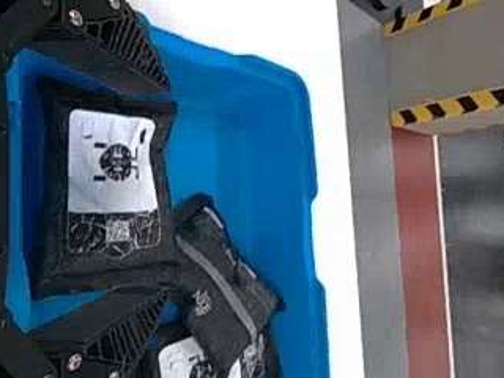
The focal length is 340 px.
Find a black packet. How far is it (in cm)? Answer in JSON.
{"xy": [107, 248], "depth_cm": 22.1}
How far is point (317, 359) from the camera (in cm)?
32.2
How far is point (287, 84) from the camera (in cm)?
32.2
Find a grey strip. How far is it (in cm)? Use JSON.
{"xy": [196, 255], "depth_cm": 26.6}
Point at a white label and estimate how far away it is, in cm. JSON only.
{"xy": [109, 170], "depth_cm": 22.4}
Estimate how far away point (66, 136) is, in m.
0.210
